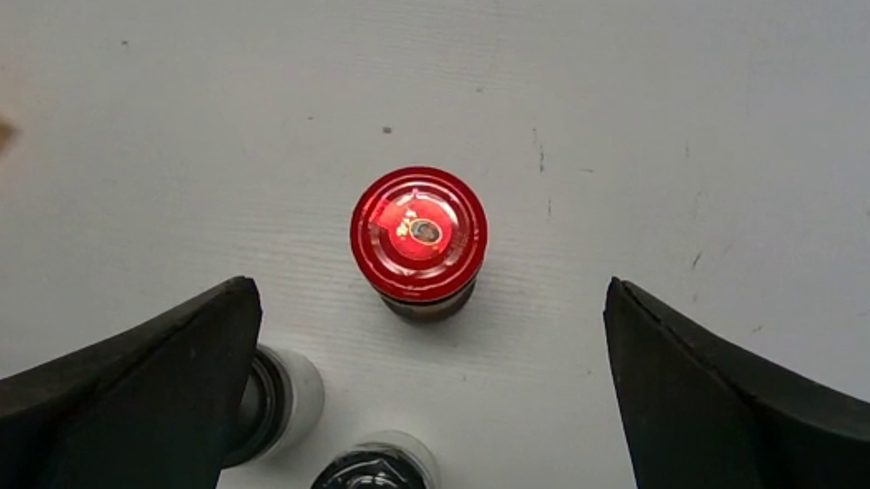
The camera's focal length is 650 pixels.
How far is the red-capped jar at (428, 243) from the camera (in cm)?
31.0
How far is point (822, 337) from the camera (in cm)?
43.4
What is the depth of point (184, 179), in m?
0.45
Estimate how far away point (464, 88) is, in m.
0.47
